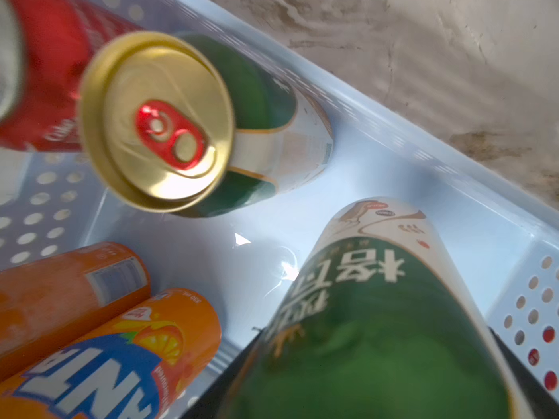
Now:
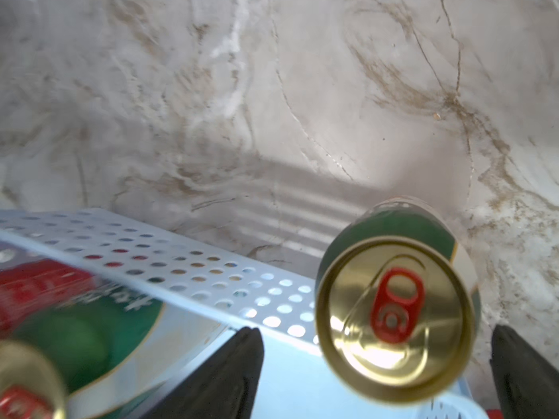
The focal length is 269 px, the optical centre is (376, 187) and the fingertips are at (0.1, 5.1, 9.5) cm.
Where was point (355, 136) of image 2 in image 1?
[504, 14]
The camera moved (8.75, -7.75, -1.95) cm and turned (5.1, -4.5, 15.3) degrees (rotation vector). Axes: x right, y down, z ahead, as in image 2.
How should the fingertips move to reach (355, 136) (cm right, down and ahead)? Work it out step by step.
Match in image 1: (504, 14)
Lens distortion: small
Without the rotation = (504, 14) rotated by (-5.1, 4.5, -15.3) degrees = (476, 12)
Parallax in y = 12 − 136 = -124 px
Pixels from centre = 12 − 187 = -175 px
Depth = (focal length × move down − pixels from centre × move ahead) / parallax = (269 × (-7.75) − (-175) × (-1.95)) / (-124) = (-2084.75 − 341.25) / (-124) = -2426 / (-124) = 19.6 cm
Right of the camera ≈ -1.6 cm
Down from the camera ≈ -3.4 cm
From the fingertips = (right, down, depth) − fingertips = (-1.6, -3.4, 19.6) − (0.1, 5.1, 9.5) = (-1.7, -8.5, 10.1) cm
Is that point where the fingertips would close? no
